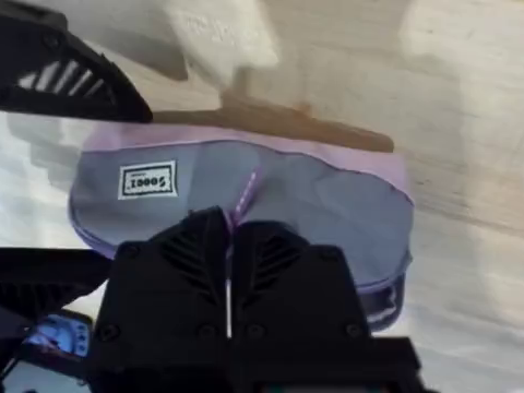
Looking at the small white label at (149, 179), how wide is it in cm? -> around 2.0 cm
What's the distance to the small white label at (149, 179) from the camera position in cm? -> around 23.5 cm
